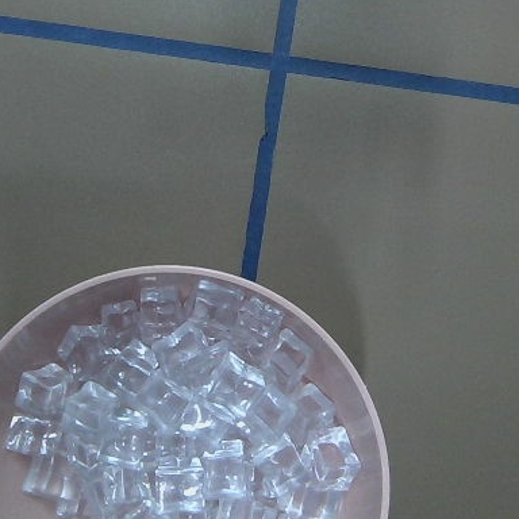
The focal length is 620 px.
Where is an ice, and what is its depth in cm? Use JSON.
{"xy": [43, 387], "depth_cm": 32.8}
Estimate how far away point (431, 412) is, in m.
0.378
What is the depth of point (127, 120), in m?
0.379
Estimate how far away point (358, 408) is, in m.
0.293
